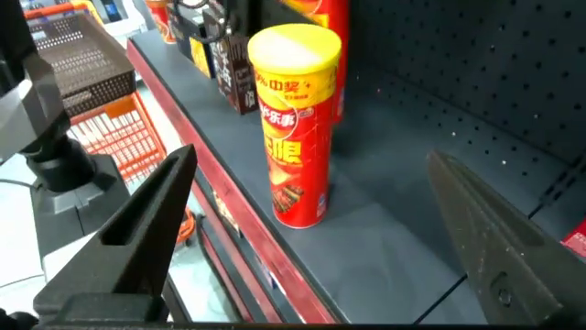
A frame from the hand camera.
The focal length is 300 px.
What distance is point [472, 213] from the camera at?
Somewhere near 9.1 centimetres.
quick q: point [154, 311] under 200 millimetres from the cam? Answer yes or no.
yes
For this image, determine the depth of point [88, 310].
It's about 6.0 centimetres away.
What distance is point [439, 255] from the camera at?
Roughly 32.2 centimetres.
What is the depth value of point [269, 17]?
The camera is 30.4 centimetres from point [269, 17].
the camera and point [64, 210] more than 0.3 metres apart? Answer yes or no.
yes
